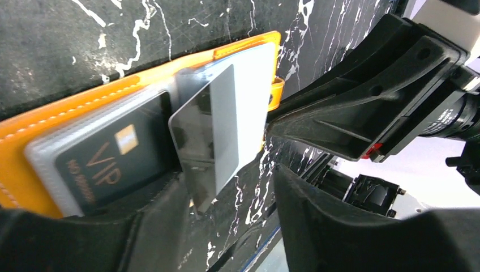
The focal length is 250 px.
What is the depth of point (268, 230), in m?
0.384
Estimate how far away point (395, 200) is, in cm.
43.4
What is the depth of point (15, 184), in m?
0.073
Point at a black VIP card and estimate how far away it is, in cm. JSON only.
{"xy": [112, 161], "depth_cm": 9.3}
